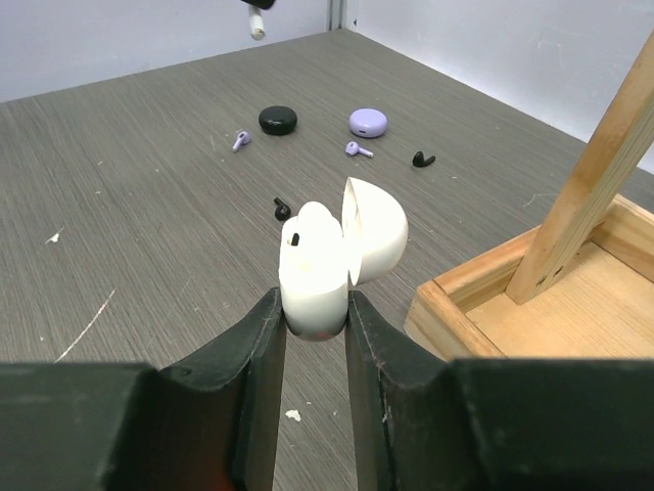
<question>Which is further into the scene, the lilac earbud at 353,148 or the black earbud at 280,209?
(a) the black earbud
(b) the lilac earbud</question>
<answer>(b)</answer>
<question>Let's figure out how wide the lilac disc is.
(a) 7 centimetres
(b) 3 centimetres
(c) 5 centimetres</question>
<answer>(c)</answer>
